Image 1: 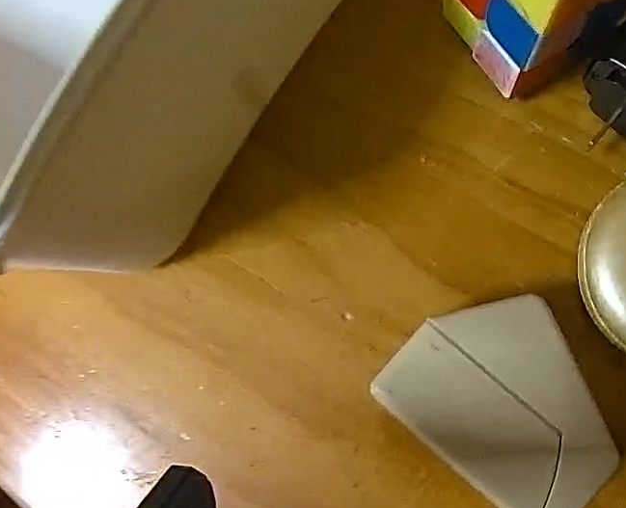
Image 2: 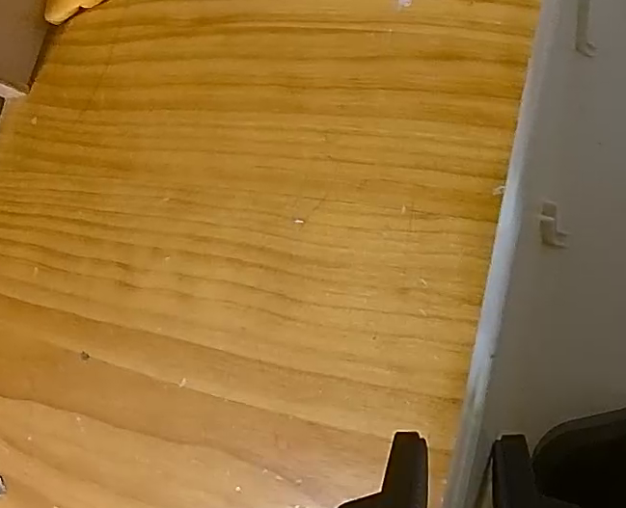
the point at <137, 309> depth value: 199 mm
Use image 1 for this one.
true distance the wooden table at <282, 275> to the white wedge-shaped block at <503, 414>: 73 mm
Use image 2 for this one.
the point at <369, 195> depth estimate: 174 mm
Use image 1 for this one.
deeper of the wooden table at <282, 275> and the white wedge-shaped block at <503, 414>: the wooden table
